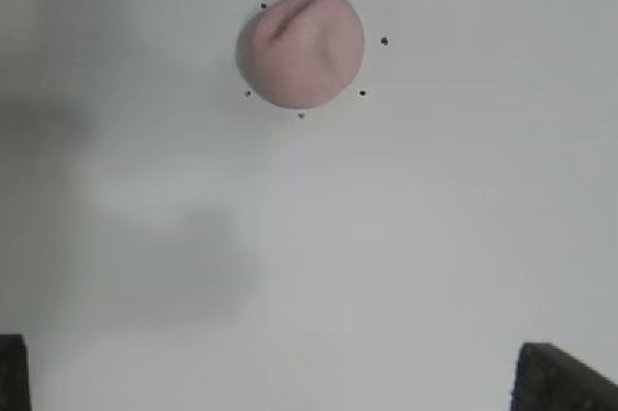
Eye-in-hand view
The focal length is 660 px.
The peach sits 36.2 centimeters from the camera.
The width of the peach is 7.6 centimeters.
